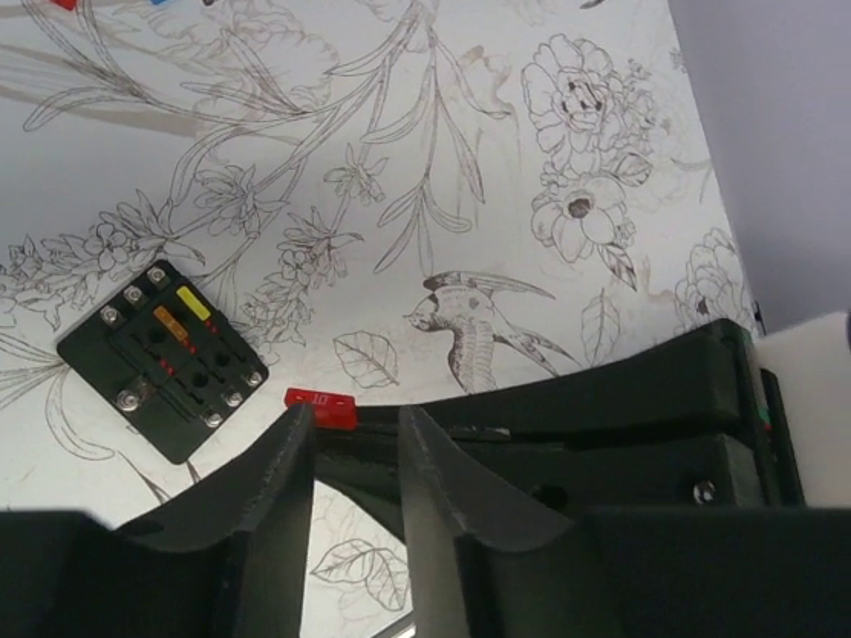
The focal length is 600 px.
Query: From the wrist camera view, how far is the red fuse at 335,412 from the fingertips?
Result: 0.015 meters
